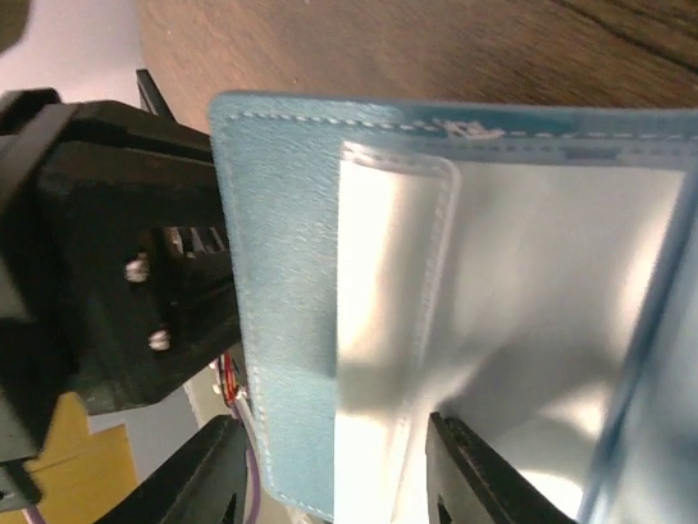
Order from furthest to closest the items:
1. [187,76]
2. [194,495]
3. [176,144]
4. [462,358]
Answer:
[187,76]
[176,144]
[462,358]
[194,495]

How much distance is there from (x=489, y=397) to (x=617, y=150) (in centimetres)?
4.6

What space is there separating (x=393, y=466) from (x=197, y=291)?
7.2 cm

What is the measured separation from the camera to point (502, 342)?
0.085 meters

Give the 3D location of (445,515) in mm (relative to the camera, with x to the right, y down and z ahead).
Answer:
(17, 44, 86)

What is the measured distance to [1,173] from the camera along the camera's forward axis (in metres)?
0.090

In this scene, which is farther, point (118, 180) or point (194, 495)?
point (118, 180)

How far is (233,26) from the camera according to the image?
228mm

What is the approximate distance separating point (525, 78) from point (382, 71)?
50 mm

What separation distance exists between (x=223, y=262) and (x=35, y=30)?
0.472 meters

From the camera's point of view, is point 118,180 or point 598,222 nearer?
point 598,222

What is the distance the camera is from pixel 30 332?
0.312 ft

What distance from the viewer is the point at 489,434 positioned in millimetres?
93

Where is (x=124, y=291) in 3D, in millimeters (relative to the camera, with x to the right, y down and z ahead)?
(-49, 6, 107)

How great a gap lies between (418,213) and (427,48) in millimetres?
57

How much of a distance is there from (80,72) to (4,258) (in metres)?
0.531

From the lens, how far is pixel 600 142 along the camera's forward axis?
0.222ft

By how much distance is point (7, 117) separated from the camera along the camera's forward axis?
4.87 inches

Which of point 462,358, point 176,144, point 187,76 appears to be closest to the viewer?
point 462,358

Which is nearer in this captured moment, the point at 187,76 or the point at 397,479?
the point at 397,479

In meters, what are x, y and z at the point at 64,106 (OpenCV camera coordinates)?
(-0.072, -0.039, 0.122)

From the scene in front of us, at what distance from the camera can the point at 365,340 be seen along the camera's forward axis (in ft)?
0.306

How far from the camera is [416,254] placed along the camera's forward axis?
8.2 centimetres
